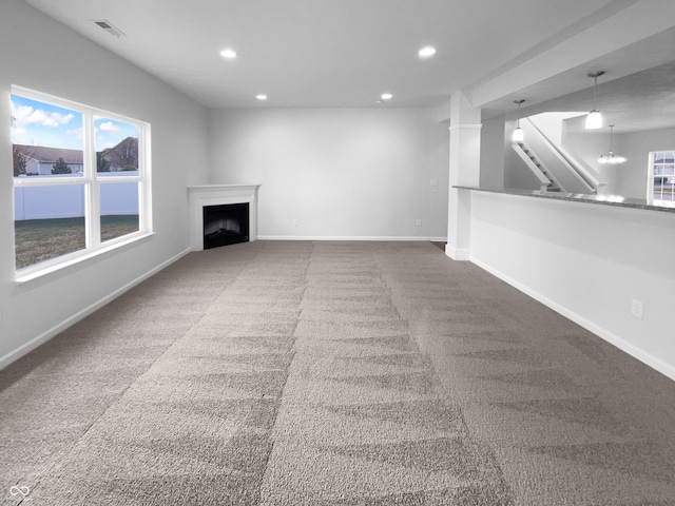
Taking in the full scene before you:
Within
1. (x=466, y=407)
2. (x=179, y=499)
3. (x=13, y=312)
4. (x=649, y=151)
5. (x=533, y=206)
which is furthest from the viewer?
(x=649, y=151)

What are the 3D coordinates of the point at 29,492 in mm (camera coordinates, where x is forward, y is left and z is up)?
(1893, 1203, -935)

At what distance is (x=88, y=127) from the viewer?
453 centimetres

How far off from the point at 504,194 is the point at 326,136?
14.5 ft

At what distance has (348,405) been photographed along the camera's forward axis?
2.65 meters

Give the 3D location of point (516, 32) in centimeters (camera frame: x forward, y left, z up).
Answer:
(404, -149, 184)

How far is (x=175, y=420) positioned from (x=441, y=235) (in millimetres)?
7525

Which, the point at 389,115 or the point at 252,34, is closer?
the point at 252,34

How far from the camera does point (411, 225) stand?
934 centimetres

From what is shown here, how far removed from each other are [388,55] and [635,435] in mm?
4030

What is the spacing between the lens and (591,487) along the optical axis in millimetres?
1935

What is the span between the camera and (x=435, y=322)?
418 centimetres

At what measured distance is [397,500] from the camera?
186 cm

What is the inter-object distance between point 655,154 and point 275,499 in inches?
544

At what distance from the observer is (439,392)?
282cm

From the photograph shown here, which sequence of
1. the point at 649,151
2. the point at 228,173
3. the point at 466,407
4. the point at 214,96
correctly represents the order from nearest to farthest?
the point at 466,407 → the point at 214,96 → the point at 228,173 → the point at 649,151

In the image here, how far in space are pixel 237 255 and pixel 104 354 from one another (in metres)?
4.33

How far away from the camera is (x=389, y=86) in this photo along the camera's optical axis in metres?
6.80

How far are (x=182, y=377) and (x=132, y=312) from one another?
1.72m

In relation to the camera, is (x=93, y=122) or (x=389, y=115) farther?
(x=389, y=115)

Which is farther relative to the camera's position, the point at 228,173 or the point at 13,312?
the point at 228,173

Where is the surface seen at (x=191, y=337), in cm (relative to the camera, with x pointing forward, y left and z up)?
(377, 113, -66)

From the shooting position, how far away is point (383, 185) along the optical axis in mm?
9258
